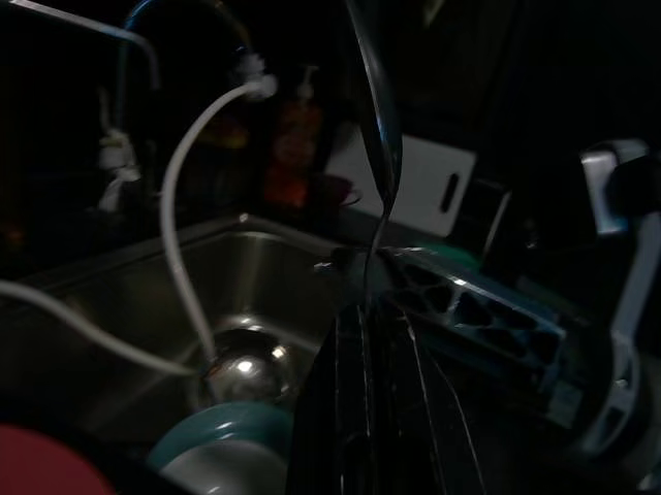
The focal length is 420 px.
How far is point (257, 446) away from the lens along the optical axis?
0.422m

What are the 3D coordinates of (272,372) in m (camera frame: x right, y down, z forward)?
(-0.086, 0.178, 0.577)

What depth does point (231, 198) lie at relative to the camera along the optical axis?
0.718 m

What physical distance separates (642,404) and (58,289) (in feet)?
1.502

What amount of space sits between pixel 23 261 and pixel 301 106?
1.619 ft

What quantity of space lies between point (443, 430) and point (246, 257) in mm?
629

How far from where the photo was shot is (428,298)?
109 millimetres

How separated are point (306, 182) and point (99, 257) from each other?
408mm

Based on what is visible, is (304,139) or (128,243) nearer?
(128,243)

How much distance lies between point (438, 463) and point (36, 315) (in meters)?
0.435

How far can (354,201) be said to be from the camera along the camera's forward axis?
0.855m

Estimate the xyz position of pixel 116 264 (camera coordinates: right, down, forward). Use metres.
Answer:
(-0.245, 0.024, 0.470)

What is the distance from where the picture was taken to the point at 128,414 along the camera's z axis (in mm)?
486

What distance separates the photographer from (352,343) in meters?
0.085

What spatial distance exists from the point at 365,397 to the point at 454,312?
4.3 centimetres

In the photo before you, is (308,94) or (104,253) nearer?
(104,253)

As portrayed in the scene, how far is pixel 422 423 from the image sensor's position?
6.8cm

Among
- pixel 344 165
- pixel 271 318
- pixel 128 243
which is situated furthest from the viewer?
pixel 344 165

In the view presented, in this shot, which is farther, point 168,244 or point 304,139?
point 304,139

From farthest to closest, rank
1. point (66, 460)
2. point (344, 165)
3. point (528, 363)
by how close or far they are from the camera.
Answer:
point (344, 165)
point (66, 460)
point (528, 363)

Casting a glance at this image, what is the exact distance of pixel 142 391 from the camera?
1.695 feet

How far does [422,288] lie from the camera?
11.1cm

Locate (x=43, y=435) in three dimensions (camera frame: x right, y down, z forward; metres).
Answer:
(-0.159, 0.106, 0.228)
